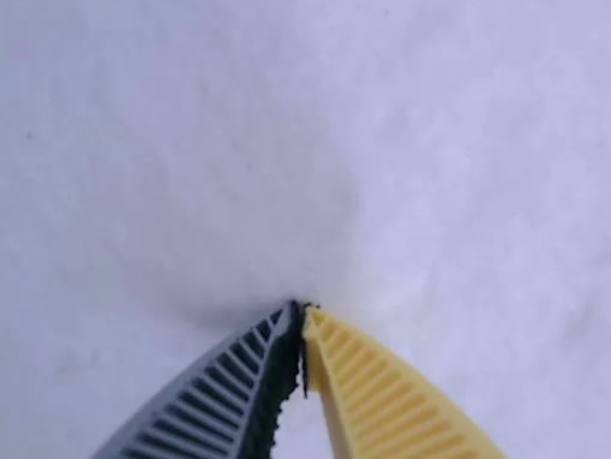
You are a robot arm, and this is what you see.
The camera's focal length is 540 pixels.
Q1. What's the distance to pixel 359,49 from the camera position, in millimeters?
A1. 110 mm

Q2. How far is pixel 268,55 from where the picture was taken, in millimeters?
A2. 111 mm

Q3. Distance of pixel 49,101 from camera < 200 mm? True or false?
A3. true

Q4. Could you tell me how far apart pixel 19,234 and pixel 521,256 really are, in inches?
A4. 4.3 in

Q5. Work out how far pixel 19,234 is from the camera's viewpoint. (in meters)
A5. 0.120 m

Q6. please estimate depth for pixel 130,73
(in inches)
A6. 4.4 in

